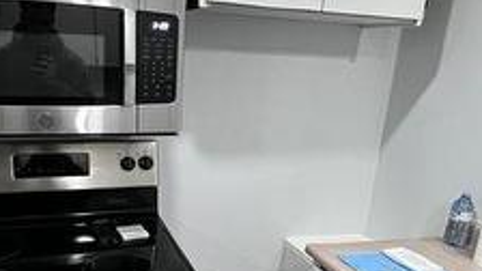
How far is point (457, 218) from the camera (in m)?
1.570
